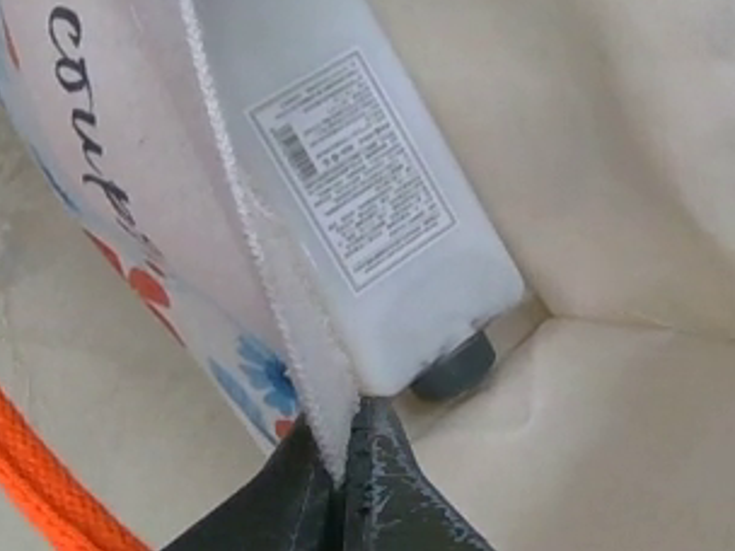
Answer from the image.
Operator: From where this photo was taken, how far away is the spot at (x=714, y=390) in centimetres? Answer in a sentence.
Robot: The spot at (x=714, y=390) lies at roughly 27.6 centimetres from the camera.
Operator: Say the depth of the spot at (x=579, y=78). In centimetres, please. Answer in a sentence.
Robot: The estimated depth of the spot at (x=579, y=78) from the camera is 27.7 centimetres.
Operator: How much distance lies between the spot at (x=714, y=390) and the spot at (x=617, y=71), point to point in centimetres? Answer in a sentence.
Robot: The straight-line distance between the spot at (x=714, y=390) and the spot at (x=617, y=71) is 9.9 centimetres.
